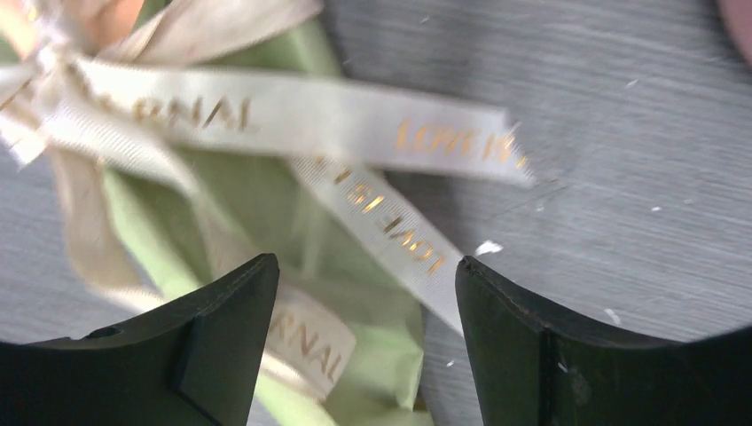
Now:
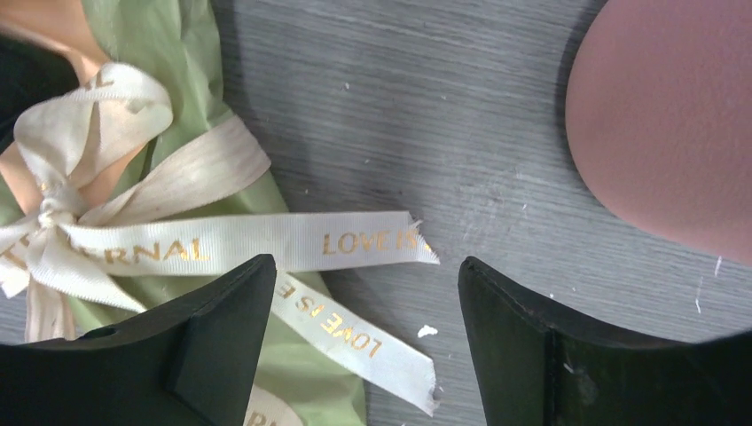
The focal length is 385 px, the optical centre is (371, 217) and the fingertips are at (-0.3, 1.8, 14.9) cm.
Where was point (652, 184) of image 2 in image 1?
out of view
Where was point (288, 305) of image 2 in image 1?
[338, 193]
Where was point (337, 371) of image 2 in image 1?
[392, 284]
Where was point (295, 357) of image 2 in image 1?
[349, 259]
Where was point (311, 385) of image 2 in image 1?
[367, 297]
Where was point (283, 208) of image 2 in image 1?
[337, 68]
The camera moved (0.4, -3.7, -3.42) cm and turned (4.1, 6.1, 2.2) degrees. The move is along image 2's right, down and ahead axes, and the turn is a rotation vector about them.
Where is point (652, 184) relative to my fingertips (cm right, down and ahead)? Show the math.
Match in image 1: out of view, so can't triangulate
Depth by eye ≈ 13.3 cm
Right of the camera = (x − centre x) × depth / focal length = (652 − 371) × 13.3 / 385 = 9.7 cm
Down from the camera = (y − centre y) × depth / focal length = (184 − 217) × 13.3 / 385 = -1.1 cm
Offset = (right, down, depth) − fingertips = (9.7, -1.1, 13.3) − (-0.3, 1.8, 14.9) = (10.0, -2.9, -1.6) cm
Would closing now pinch that exact spot? no
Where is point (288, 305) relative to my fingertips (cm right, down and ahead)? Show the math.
Match in image 1: (338, 193)
Lens distortion: small
Without the rotation = (338, 193) rotated by (-4.1, -6.1, -2.2) degrees = (296, 223)
Shift in y = 223 − 305 = -82 px
Pixels from centre = 223 − 217 = 6 px
Depth = (focal length × move down − pixels from centre × move ahead) / shift = (385 × (-3.7) − 6 × (-3.42)) / (-82) = (-1424.5 − (-20.52)) / (-82) = -1403.98 / (-82) = 17.1 cm
Right of the camera = (x − centre x) × depth / focal length = (288 − 371) × 17.1 / 385 = -3.7 cm
Down from the camera = (y − centre y) × depth / focal length = (305 − 217) × 17.1 / 385 = 3.9 cm
Offset = (right, down, depth) − fingertips = (-3.7, 3.9, 17.1) − (-0.3, 1.8, 14.9) = (-3.4, 2.1, 2.2) cm
Would closing now pinch that exact spot? no
